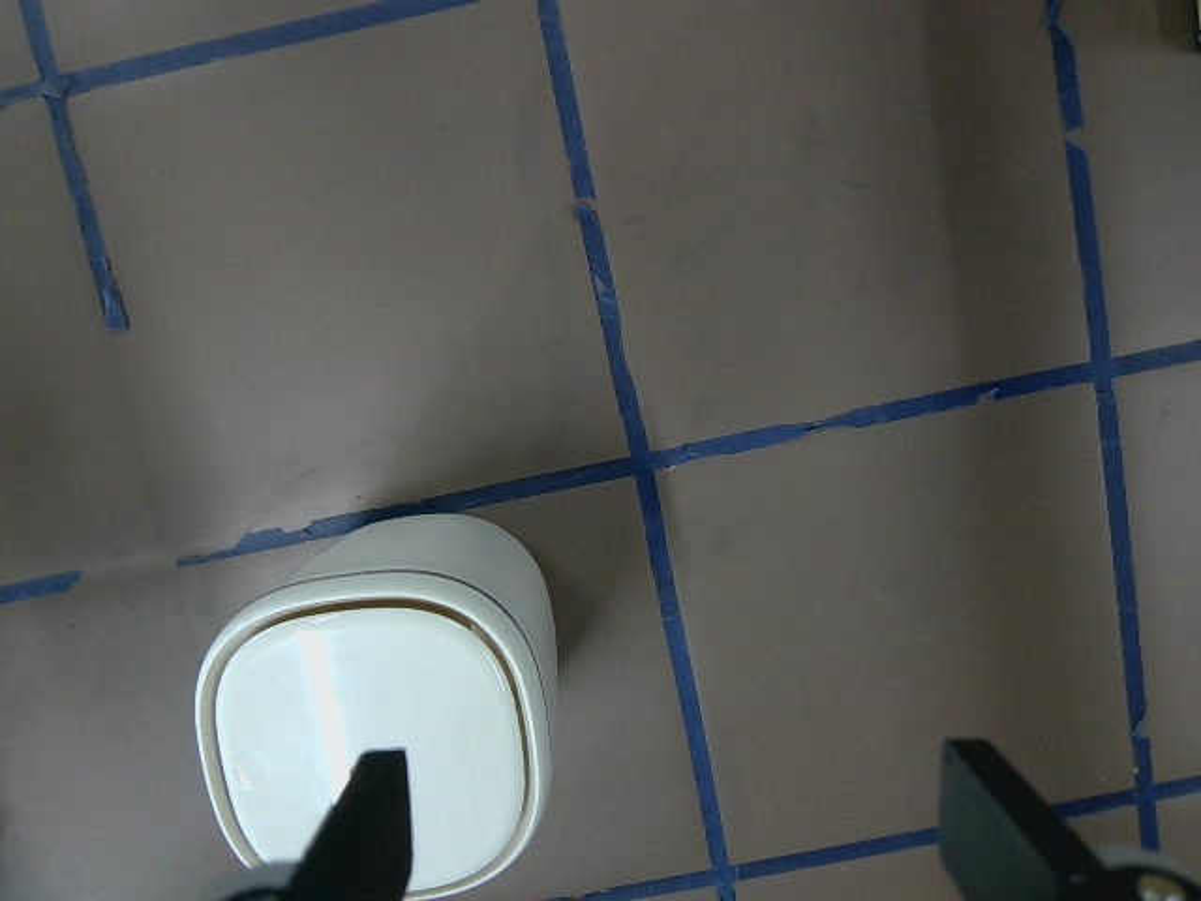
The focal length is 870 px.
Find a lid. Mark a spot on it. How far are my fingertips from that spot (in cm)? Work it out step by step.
Where the fingertips would meet: pixel (668, 764), depth ≈ 16.0 cm
Lid: pixel (323, 689), depth ≈ 32.0 cm
Forward = object depth - fingertip depth = 32.0 - 16.0 = 16.0 cm
Right of the fingertips ≈ -11.5 cm
Down from the fingertips ≈ 3.0 cm
Distance = sqrt(forward^2 + right^2 + down^2) = sqrt(16.0^2 + (-11.5)^2 + 3.0^2) = 19.9 cm
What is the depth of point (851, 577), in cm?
45.6
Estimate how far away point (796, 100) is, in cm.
41.7
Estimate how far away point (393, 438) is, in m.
0.446
